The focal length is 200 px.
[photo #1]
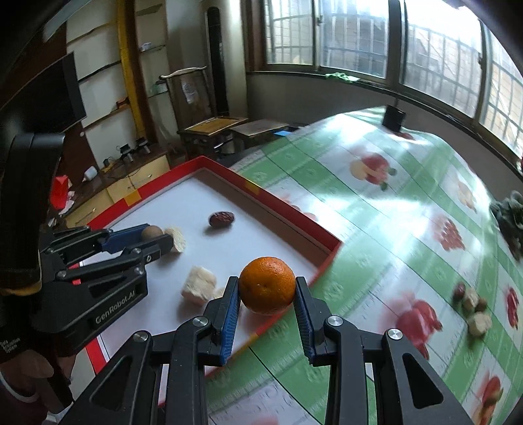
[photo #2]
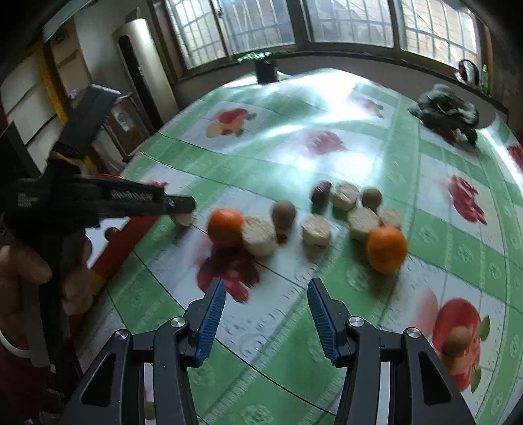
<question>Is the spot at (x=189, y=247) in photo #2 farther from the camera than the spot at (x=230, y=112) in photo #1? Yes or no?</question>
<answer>no</answer>
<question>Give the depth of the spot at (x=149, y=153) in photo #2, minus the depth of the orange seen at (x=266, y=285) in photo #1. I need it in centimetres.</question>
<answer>24.5</answer>
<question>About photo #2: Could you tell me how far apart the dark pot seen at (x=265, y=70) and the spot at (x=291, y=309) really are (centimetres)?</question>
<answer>52.3</answer>
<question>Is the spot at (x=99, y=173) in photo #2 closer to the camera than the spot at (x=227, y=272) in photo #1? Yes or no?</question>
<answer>no</answer>
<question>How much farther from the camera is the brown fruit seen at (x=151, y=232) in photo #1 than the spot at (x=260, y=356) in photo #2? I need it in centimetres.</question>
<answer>4.6</answer>
